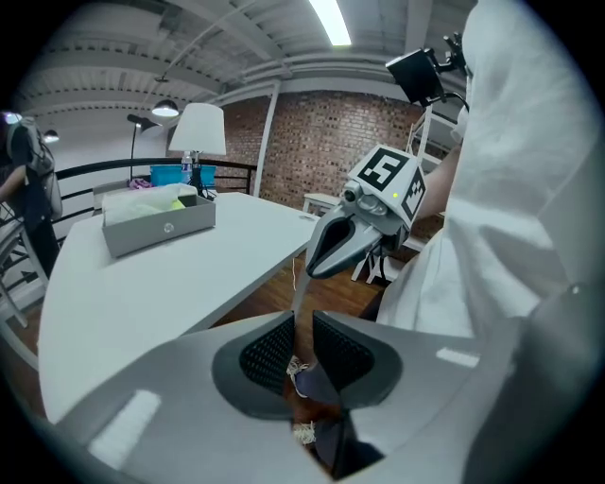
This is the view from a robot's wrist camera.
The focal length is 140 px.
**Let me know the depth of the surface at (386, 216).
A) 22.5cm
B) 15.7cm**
B)

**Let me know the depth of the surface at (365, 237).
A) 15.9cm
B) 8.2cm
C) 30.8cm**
A)

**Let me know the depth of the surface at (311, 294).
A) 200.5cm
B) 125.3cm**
B)

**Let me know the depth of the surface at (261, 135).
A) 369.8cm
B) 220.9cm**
B)

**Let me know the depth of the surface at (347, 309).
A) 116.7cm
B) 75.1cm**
A)

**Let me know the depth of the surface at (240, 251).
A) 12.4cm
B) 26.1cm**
B)

